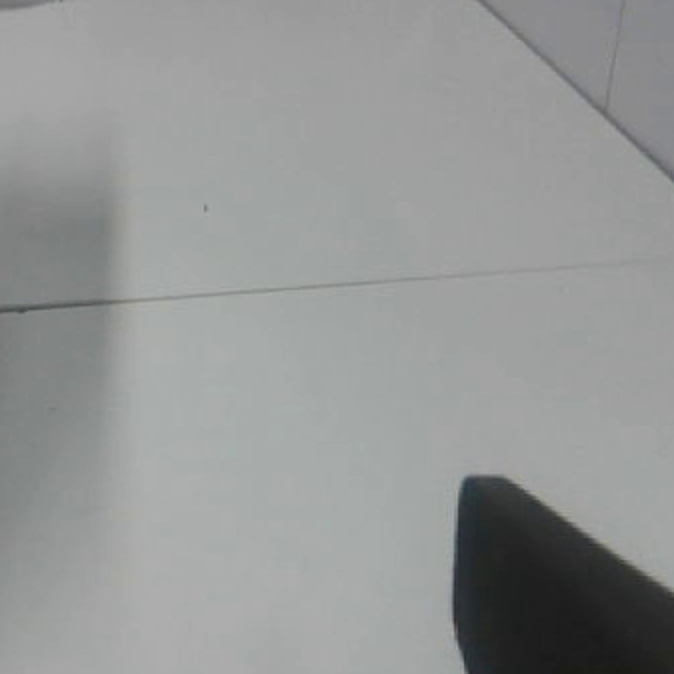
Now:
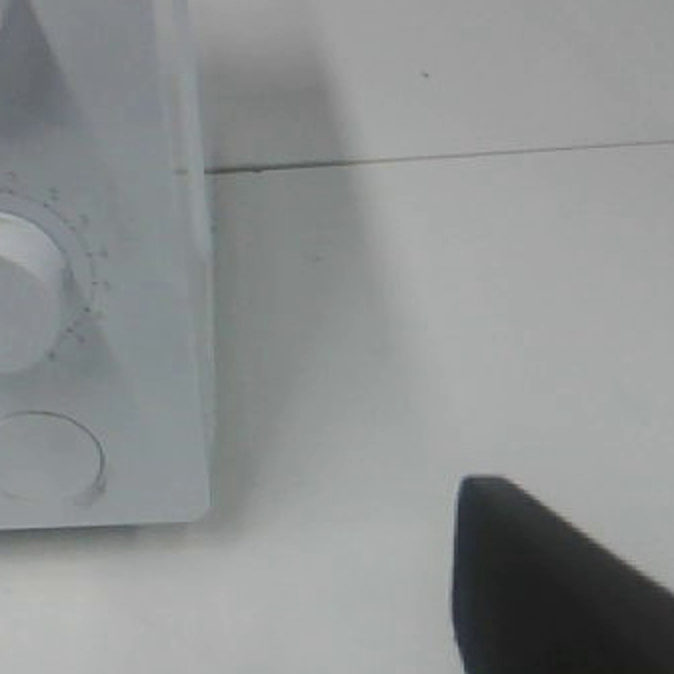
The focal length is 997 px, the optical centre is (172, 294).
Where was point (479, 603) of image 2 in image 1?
on the gripper
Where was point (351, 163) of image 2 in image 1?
[110, 302]
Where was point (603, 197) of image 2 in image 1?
[344, 339]
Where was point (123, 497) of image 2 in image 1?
out of view
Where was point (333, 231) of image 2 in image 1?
[76, 378]
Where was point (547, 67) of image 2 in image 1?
[326, 199]
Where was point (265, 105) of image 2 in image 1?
[44, 239]
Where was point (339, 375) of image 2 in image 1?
[38, 541]
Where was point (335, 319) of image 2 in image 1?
[52, 477]
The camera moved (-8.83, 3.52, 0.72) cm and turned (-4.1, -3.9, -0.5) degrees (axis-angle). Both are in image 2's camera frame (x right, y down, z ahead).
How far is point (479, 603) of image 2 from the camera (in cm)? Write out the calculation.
In image 1: it moves with the camera, so can't triangulate
Depth by eye ≈ 10.9 cm
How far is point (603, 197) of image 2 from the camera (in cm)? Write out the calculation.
In image 1: (344, 339)
Lens distortion: small
With the camera's turn undone = (344, 339) rotated by (4.1, 3.9, 0.5) degrees = (415, 270)
Shift in x = 415 - 603 = -188 px
Pixels from centre = 415 - 172 = 243 px
Depth = (focal length * move right - pixels from centre * move ahead) / shift = (997 * (-8.83) - 243 * 0.72) / (-188) = (-8803.51 - 174.96) / (-188) = -8978.47 / (-188) = 47.8 cm
